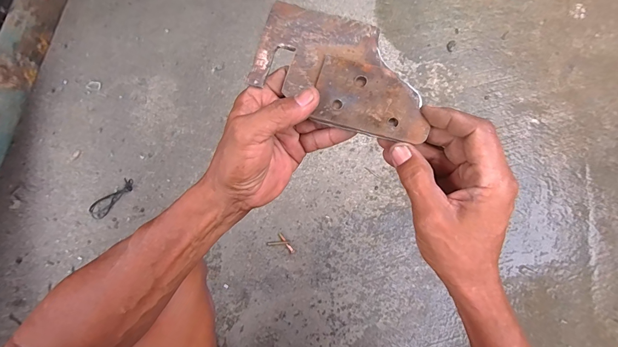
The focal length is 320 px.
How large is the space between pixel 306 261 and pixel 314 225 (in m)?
0.080

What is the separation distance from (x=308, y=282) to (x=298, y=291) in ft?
0.095

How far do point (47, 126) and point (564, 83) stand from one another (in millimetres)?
1317

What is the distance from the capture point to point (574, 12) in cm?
88.9

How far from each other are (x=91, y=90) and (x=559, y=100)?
3.929 ft

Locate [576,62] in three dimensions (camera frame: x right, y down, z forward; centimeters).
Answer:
(71.0, -29.4, 83.9)

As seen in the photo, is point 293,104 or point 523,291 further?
point 523,291

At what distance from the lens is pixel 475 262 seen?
0.760 feet

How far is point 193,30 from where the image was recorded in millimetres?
865

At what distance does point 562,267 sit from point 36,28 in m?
1.109

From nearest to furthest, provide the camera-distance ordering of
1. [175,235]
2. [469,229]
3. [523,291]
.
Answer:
[469,229] < [175,235] < [523,291]

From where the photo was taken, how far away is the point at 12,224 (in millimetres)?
718

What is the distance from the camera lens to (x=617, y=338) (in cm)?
65.6

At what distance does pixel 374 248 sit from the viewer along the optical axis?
696 mm

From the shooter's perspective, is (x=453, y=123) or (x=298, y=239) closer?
(x=453, y=123)

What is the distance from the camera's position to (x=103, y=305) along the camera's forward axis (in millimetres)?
275

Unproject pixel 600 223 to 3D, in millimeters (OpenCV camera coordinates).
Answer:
(662, 112, 717)

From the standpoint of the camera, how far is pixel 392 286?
26.61 inches

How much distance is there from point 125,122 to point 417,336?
836mm

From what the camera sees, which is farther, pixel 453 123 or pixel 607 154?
pixel 607 154

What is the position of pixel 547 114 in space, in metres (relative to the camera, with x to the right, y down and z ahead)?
(0.599, -0.148, 0.794)

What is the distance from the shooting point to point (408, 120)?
25.1 cm

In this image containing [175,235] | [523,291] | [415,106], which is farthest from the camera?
[523,291]
